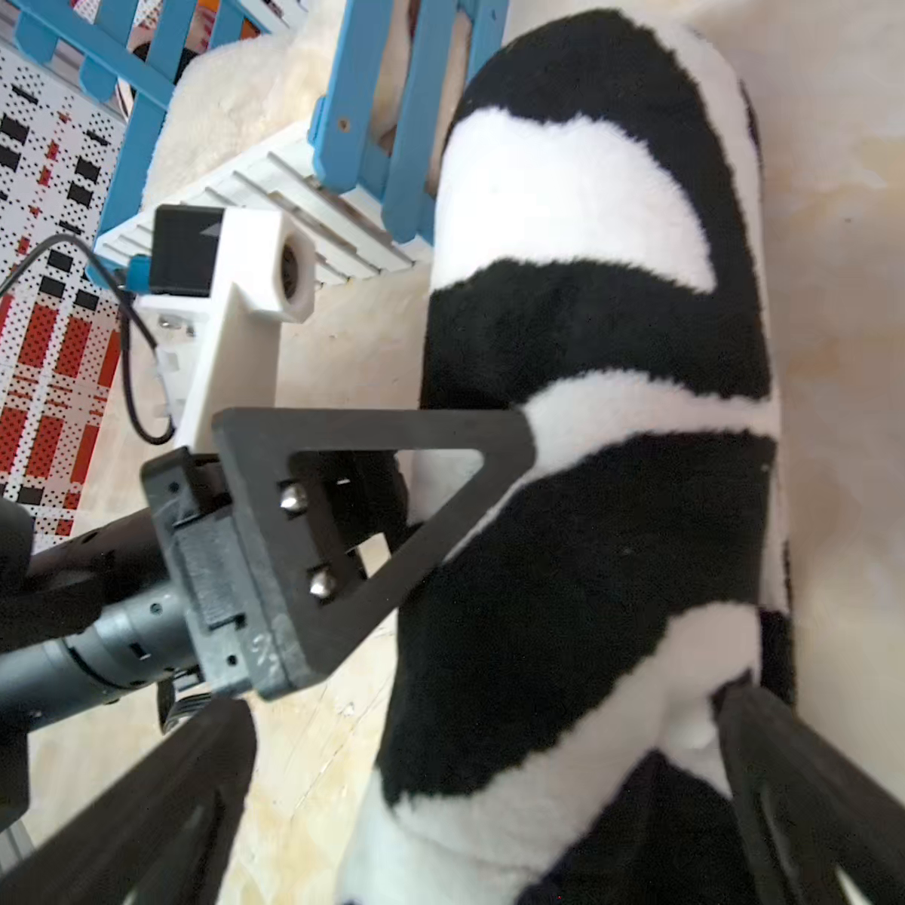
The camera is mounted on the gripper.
For a straight-on approach to the pillowcase at (599, 314), shift the end effector 3.3 centimetres to the right and 5.6 centimetres up.
Moving straight along its axis, the tool tip reaches the level of the pillowcase at (599, 314) after 7.8 centimetres.
